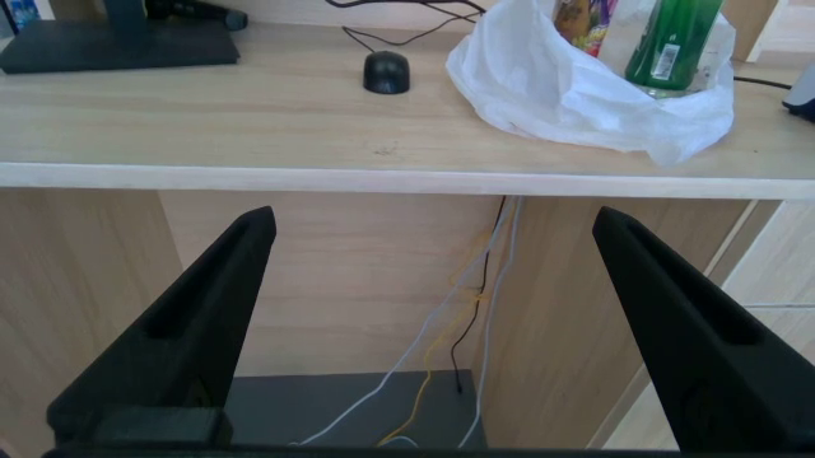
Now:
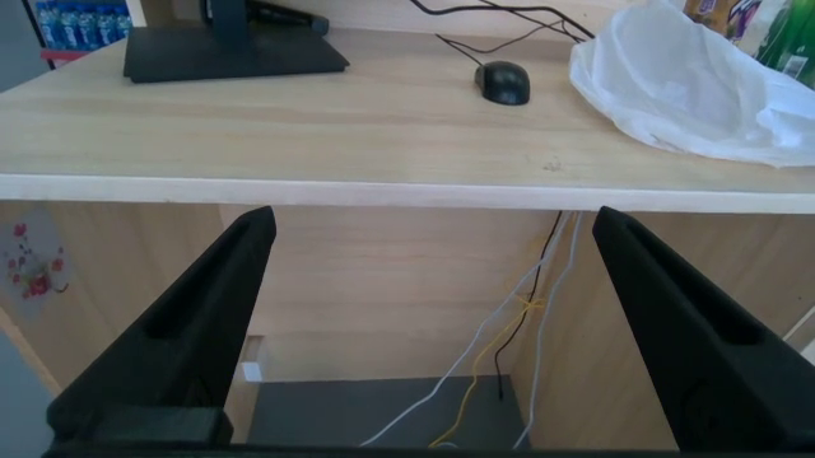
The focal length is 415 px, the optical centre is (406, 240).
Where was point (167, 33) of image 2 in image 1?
[65, 26]
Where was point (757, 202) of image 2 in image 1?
[591, 185]
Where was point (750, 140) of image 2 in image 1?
[567, 123]
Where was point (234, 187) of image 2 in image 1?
[53, 169]
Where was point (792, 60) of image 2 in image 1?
[667, 48]
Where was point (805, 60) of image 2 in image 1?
[678, 48]
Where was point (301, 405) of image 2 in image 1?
[257, 398]
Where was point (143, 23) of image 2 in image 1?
[51, 16]
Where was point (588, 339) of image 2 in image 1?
[526, 332]
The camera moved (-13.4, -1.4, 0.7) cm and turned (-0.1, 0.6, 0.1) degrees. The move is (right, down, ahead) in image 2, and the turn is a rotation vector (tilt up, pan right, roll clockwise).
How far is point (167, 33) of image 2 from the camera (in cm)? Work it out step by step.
Same point in image 1: (65, 26)
Lens distortion: small
Corrected for the turn = (65, 26) rotated by (0.1, -0.6, -0.1) degrees = (57, 24)
Shift in x = 57 - 167 = -110 px
Pixels from centre = 57 - 406 = -349 px
Depth = (focal length · move right - pixels from centre · move ahead) / shift = (415 · (-13.4) - (-349) · 0.7) / (-110) = (-5561 - (-244.3)) / (-110) = -5316.7 / (-110) = 48.3 cm
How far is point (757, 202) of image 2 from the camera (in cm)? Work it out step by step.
Same point in image 1: (591, 185)
Lens distortion: small
Corrected for the turn = (591, 185) rotated by (0.1, -0.6, -0.1) degrees = (586, 184)
Shift in x = 586 - 757 = -171 px
Pixels from centre = 586 - 406 = 180 px
Depth = (focal length · move right - pixels from centre · move ahead) / shift = (415 · (-13.4) - 180 · 0.7) / (-171) = (-5561 - 126) / (-171) = -5687 / (-171) = 33.3 cm
